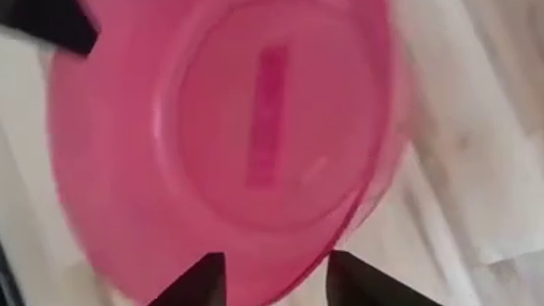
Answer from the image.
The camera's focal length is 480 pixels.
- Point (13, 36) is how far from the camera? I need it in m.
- 0.339 m.
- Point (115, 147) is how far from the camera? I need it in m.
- 0.171 m.
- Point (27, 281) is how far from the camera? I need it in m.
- 0.354 m.
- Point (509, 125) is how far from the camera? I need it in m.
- 0.216 m.
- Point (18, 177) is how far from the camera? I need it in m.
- 0.348 m.
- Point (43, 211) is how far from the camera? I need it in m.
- 0.340 m.
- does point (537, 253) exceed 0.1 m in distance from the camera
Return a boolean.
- True
